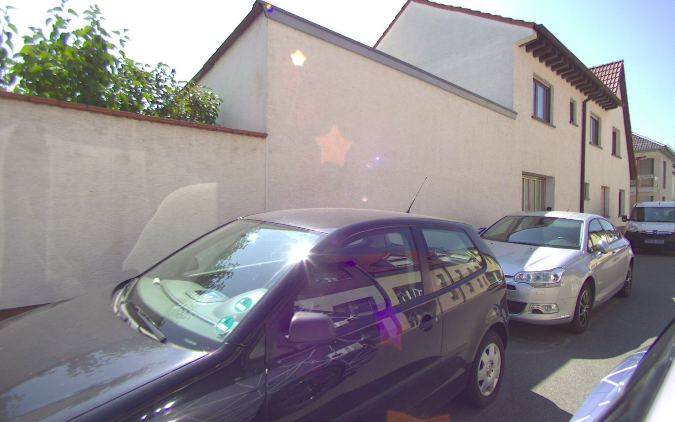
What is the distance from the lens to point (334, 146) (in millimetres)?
5256

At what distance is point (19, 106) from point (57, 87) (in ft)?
1.29

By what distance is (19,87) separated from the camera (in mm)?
3549

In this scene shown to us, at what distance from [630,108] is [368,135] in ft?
63.0

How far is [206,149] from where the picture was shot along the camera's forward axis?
13.2ft

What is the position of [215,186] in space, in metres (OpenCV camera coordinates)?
(-1.37, -0.23, 4.07)

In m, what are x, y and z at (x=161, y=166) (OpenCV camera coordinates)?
(-1.81, -0.42, 3.69)

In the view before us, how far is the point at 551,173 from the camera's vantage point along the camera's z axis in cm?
1104

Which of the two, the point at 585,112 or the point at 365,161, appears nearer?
the point at 365,161

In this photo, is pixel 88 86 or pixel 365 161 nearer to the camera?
pixel 88 86

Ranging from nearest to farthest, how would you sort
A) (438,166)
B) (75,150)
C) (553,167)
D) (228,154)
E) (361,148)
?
(75,150) → (228,154) → (361,148) → (438,166) → (553,167)

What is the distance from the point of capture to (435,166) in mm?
6913

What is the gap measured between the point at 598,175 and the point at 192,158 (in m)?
16.5

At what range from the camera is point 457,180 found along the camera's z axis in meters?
7.47

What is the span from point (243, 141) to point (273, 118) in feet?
1.73

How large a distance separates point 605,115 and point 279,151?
16825 millimetres

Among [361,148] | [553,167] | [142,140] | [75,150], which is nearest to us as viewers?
[75,150]

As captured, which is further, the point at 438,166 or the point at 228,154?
the point at 438,166

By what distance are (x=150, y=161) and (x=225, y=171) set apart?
81cm

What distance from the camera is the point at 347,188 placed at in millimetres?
5414

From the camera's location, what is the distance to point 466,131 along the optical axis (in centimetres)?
763

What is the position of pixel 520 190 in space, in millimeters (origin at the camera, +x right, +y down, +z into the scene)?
(5155, -428, 9589)

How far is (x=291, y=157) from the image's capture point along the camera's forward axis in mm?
4758
